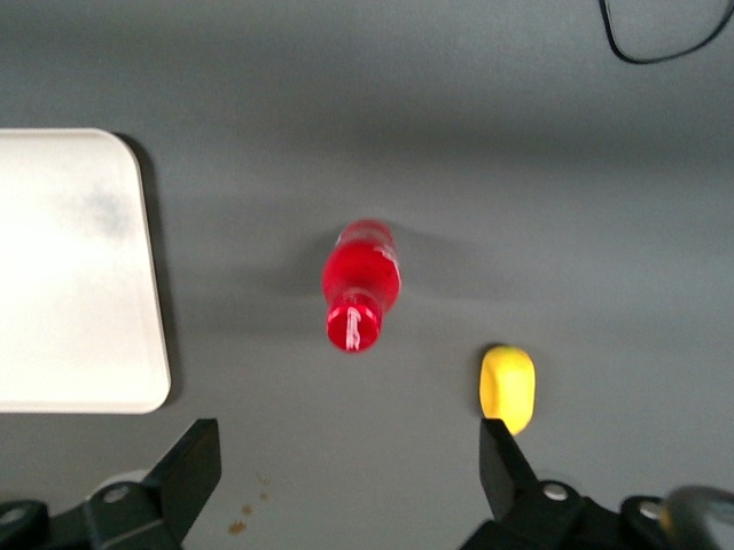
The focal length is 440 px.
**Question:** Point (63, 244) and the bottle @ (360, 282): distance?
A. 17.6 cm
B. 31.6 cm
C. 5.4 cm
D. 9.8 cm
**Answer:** B.

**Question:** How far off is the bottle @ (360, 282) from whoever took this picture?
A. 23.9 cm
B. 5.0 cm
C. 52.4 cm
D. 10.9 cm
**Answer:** A.

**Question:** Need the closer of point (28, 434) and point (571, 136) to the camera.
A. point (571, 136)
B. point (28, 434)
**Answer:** A.

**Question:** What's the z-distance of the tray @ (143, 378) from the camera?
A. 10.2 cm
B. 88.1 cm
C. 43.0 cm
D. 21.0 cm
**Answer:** C.

